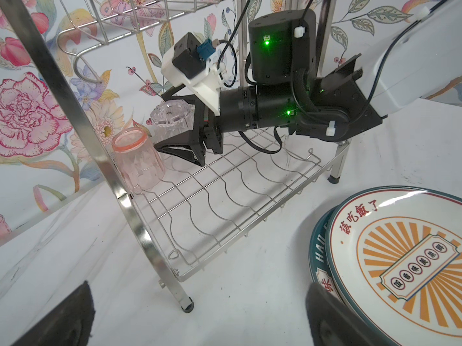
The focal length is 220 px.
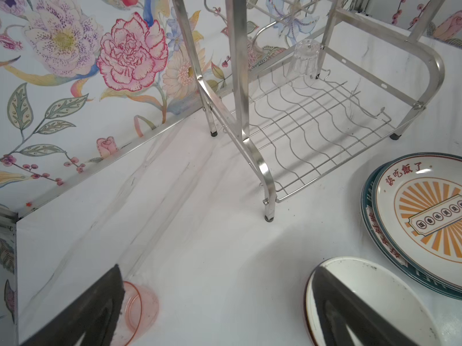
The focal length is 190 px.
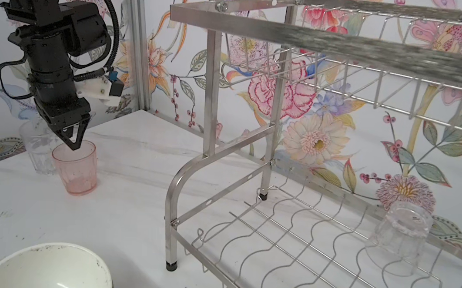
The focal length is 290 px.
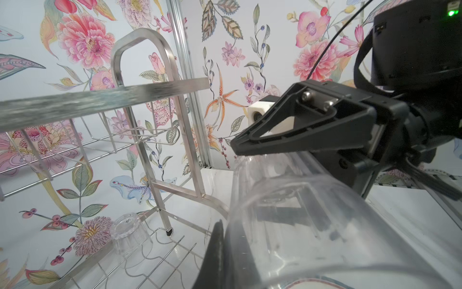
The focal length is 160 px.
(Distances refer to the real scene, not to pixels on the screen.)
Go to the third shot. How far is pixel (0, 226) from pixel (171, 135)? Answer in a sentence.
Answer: They're about 0.413m apart.
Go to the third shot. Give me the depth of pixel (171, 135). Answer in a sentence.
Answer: I'd say 0.764m.
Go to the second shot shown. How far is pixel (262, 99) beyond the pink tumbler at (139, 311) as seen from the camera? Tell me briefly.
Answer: Roughly 0.197m.
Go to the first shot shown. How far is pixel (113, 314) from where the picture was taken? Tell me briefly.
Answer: Close to 0.273m.
